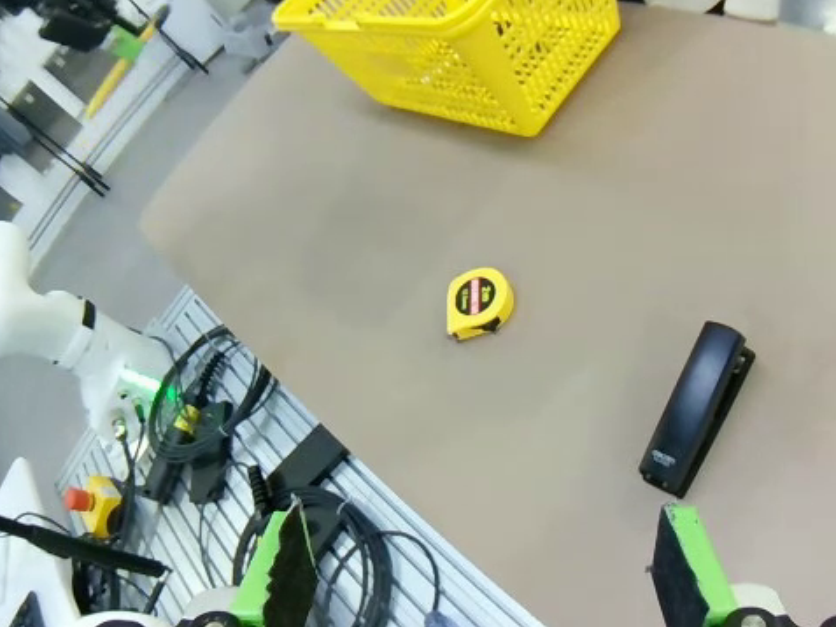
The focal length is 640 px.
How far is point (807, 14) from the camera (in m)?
1.74
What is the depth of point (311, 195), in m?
0.79
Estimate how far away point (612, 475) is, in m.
0.44
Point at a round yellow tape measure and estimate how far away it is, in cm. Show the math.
Pixel: (481, 295)
Edge pixels: (480, 268), (480, 335)
Size in the image = 335 - 268 = 67 px
True size: about 6.1 cm
Distance = focal length * true size / size in the image = 640 * 6.1 / 67 = 58.3 cm
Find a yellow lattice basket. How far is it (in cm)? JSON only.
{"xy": [496, 41], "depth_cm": 51.4}
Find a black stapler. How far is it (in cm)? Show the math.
Pixel: (717, 365)
Edge pixels: (657, 486), (735, 329)
Size in the image = sqrt((735 - 657)^2 + (486 - 329)^2) = 175 px
True size: about 11.5 cm
Distance = focal length * true size / size in the image = 640 * 11.5 / 175 = 42.1 cm
